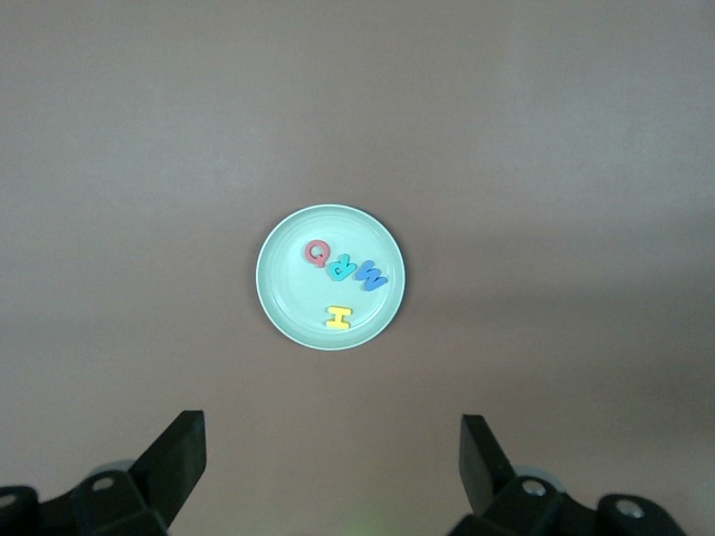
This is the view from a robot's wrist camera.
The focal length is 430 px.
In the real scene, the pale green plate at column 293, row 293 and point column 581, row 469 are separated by 52.6 centimeters, point to point.
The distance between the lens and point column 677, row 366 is 64.8 centimeters.
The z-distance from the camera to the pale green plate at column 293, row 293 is 60.5 centimeters.
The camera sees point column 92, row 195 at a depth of 57.6 centimeters.
